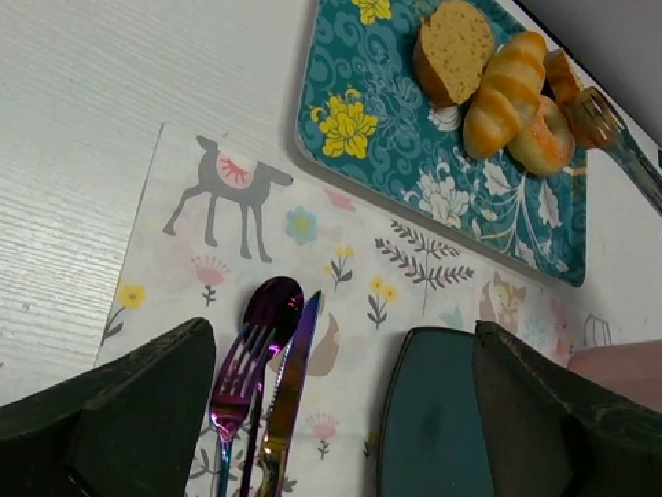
1. what's the real distance the bread at (562, 74) to the spot at (585, 304)
Measure in centimetres.
25.0 cm
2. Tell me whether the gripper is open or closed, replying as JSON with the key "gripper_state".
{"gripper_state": "open"}
3. Estimate the camera's range to the spot at (199, 50). Measure in centimetres.
35.8 cm
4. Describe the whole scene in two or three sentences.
A white surface holds a napkin printed with animals and flowers, with a shiny fork, spoon and knife lying on it. Above it is a teal floral tray with several bread pieces and what looks like a pair of clear brownish tongs or a similar utensil. A plain dark teal item sits near the bottom, and part of a pink object shows at the right edge.
5. What depth does the camera see the bread at (562, 74) at? Measure in centimetres.
55.4 cm
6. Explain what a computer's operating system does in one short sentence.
It manages the computer's hardware and lets other programs run on it.
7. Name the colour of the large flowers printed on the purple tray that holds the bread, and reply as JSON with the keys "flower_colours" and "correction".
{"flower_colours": ["yellow", "white"], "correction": "The tray is teal, not purple."}
